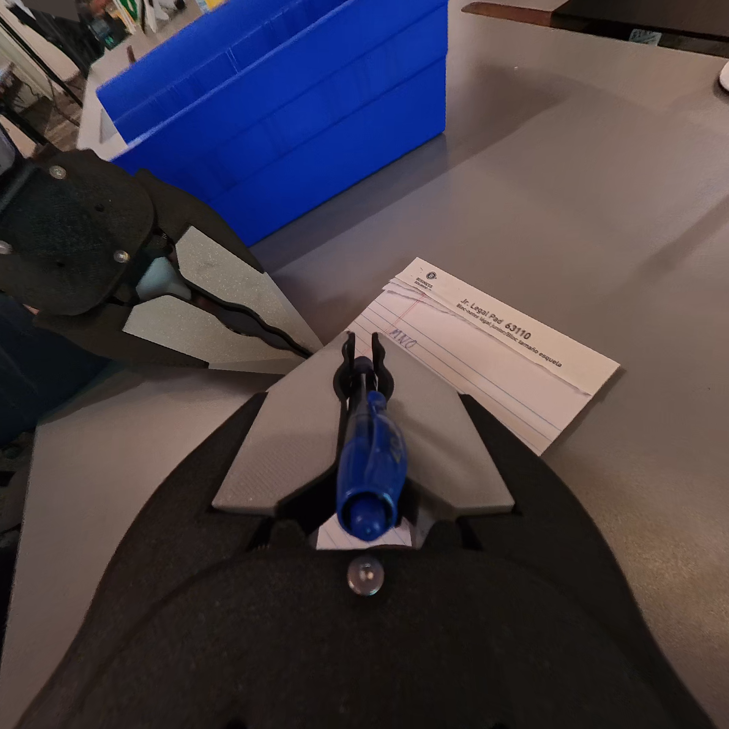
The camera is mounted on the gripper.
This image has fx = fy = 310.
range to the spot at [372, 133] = 24.0 cm
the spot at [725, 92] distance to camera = 19.1 cm
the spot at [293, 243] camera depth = 26.3 cm
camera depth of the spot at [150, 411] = 22.8 cm
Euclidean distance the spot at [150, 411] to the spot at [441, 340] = 21.6 cm
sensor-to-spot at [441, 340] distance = 17.6 cm
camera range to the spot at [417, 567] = 5.1 cm
